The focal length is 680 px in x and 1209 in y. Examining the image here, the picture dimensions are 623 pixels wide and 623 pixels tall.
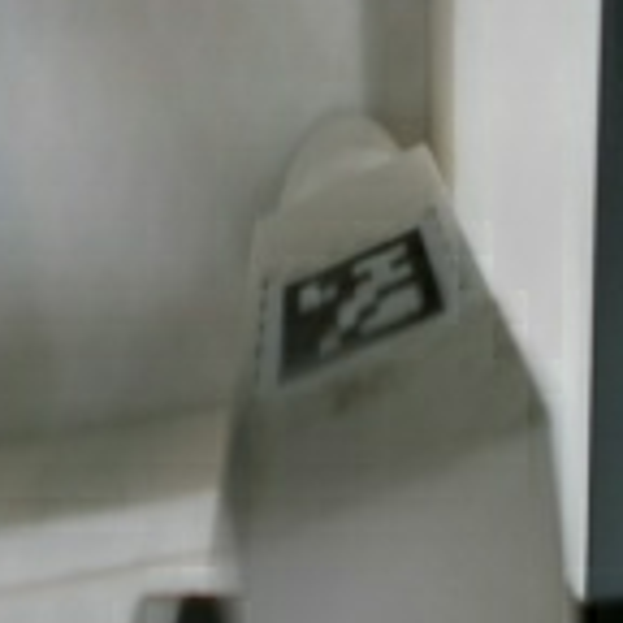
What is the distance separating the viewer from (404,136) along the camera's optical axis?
0.154 metres

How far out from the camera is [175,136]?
0.504 ft

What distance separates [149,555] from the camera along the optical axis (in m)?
0.140

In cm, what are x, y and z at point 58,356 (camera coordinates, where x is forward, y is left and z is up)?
(16.1, 5.7, -0.6)

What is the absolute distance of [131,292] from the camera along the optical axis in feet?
0.521

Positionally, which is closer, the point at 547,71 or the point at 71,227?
the point at 547,71

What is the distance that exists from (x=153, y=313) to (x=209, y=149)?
0.083 feet

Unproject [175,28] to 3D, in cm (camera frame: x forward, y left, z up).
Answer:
(15.0, 2.9, 3.5)

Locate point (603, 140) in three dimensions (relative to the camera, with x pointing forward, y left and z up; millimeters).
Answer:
(156, -69, 23)

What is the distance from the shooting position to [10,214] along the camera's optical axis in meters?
0.156

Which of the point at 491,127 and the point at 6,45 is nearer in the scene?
the point at 491,127

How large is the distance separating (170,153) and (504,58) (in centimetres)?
7.4

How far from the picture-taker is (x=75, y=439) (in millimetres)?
163

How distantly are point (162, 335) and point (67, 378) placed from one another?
0.022 meters

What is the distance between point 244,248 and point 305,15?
33mm

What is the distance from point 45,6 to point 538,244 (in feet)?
0.349

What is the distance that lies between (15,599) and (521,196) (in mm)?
108

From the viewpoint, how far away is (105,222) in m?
0.156

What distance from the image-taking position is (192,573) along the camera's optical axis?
0.461 feet

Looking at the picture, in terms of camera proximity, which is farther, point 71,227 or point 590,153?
point 71,227

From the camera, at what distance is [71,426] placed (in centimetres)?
16.3
